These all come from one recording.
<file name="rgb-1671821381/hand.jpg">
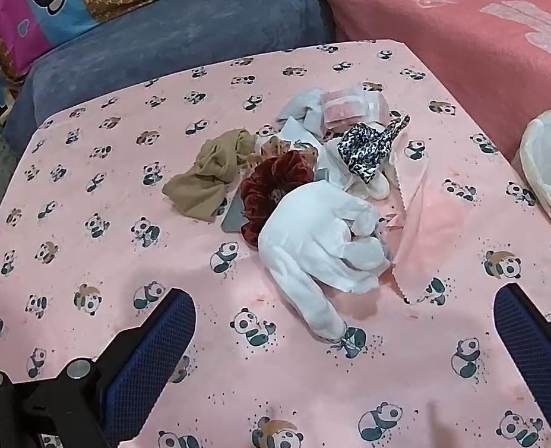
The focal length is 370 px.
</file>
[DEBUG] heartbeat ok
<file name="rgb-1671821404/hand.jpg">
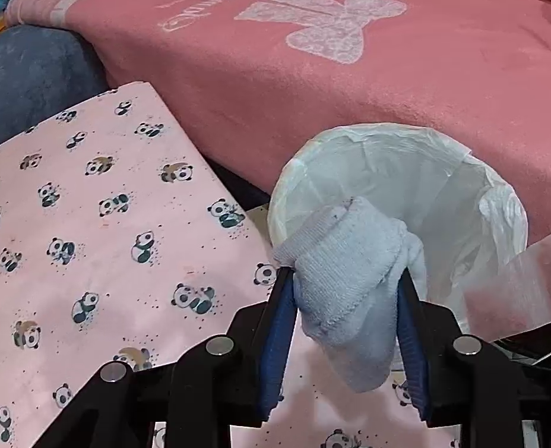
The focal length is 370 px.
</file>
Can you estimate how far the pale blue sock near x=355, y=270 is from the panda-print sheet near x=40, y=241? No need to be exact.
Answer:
about 345 mm
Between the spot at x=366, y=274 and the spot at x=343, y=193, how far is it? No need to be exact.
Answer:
about 349 mm
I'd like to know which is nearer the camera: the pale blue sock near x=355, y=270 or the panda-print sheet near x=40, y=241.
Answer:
the pale blue sock
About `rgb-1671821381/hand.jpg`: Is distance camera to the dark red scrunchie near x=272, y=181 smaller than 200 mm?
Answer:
no
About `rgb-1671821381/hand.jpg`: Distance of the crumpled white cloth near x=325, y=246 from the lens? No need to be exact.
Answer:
about 241 mm
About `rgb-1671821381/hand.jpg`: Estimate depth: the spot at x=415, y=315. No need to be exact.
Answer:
about 259 mm
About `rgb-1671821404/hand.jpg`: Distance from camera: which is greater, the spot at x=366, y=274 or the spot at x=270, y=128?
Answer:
the spot at x=270, y=128
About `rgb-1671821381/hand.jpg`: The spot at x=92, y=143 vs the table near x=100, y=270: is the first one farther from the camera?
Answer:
yes
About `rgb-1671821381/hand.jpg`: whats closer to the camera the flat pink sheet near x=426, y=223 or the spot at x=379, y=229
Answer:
the spot at x=379, y=229
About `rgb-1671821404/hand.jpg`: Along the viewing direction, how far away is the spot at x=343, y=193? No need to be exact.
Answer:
about 445 mm
